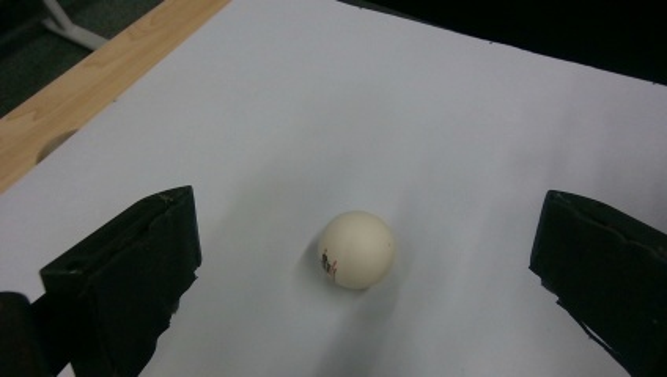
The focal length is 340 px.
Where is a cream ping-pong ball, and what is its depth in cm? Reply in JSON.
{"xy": [357, 250], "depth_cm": 16.2}
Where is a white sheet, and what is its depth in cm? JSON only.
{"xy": [409, 110], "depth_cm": 25.6}
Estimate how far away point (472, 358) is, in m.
0.168
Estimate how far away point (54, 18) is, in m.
1.282
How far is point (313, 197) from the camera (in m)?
0.219
